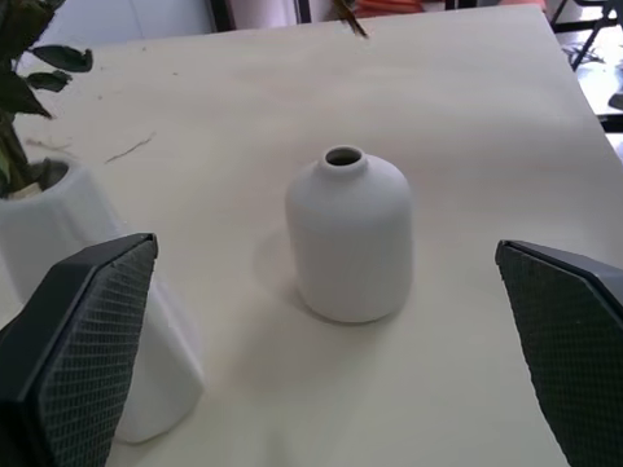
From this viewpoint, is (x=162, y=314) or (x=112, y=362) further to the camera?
(x=162, y=314)

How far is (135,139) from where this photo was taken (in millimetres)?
558

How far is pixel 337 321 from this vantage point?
1.023 ft

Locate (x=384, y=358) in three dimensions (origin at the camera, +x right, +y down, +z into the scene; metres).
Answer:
(0.040, 0.070, 0.287)

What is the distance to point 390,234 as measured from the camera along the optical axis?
266mm

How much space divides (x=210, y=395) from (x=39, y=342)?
9.11 inches

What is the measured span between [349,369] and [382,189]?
101 millimetres

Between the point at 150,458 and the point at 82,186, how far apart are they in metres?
0.145

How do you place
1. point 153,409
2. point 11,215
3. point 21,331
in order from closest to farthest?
point 21,331 → point 11,215 → point 153,409

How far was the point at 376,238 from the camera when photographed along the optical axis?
263 mm

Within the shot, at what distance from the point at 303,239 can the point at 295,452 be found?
0.106 metres

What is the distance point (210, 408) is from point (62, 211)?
13.7 centimetres

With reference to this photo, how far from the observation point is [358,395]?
0.889ft

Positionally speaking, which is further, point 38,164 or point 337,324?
point 337,324

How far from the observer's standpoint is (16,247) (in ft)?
0.640

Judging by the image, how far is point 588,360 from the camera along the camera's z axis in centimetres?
7.5

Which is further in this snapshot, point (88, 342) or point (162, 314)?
point (162, 314)

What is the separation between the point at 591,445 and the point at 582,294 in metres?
0.022

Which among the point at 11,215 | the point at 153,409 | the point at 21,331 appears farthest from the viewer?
the point at 153,409

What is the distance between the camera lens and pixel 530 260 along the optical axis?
3.69 inches

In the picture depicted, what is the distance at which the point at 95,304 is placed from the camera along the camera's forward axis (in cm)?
7.2

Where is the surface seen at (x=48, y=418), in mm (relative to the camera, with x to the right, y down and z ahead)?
(-31, 22, 60)

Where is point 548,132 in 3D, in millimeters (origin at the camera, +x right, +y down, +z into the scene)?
(209, -89, 454)
